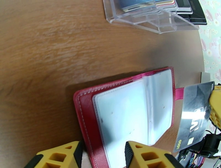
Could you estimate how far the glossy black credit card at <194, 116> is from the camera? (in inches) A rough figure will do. about 4in
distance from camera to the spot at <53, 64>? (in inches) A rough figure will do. about 3in
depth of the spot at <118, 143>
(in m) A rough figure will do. about 0.10m
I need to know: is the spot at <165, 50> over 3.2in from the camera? yes
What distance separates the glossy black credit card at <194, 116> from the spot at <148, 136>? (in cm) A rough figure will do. about 7cm
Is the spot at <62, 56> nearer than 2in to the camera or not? no
